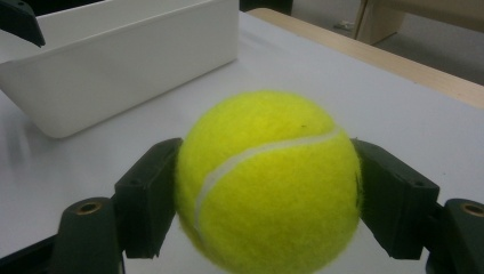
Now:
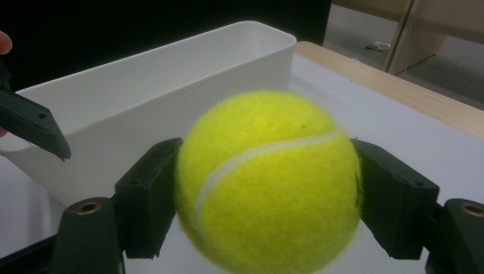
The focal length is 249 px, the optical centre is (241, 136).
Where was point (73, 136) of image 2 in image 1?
[44, 56]
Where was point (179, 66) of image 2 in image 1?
[141, 17]
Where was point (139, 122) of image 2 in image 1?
[104, 52]
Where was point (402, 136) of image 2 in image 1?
[335, 74]
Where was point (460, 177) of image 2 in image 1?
[374, 100]
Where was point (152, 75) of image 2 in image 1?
[116, 24]
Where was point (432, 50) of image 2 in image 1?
[393, 28]
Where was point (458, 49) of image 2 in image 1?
[416, 27]
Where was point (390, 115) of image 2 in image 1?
[328, 60]
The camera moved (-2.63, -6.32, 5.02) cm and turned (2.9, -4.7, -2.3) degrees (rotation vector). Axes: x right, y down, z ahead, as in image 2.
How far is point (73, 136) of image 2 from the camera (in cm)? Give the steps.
Match in image 1: (44, 56)
Lens distortion: small
Corrected for the turn = (44, 56) rotated by (-2.9, 4.7, 2.3) degrees = (81, 67)
Parallax in y = 67 - 136 = -69 px
Pixels from centre = 67 - 136 = -69 px
Depth = (focal length · move down - pixels from centre · move ahead) / parallax = (249 · (-6.32) - (-69) · 5.02) / (-69) = (-1573.68 - (-346.38)) / (-69) = -1227.3 / (-69) = 17.8 cm
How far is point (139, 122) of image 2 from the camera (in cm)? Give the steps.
Match in image 1: (104, 52)
Lens distortion: small
Corrected for the turn = (104, 52) rotated by (-2.9, 4.7, 2.3) degrees = (134, 64)
Parallax in y = 64 - 122 = -58 px
Pixels from centre = 64 - 136 = -72 px
Depth = (focal length · move down - pixels from centre · move ahead) / parallax = (249 · (-6.32) - (-72) · 5.02) / (-58) = (-1573.68 - (-361.44)) / (-58) = -1212.24 / (-58) = 20.9 cm
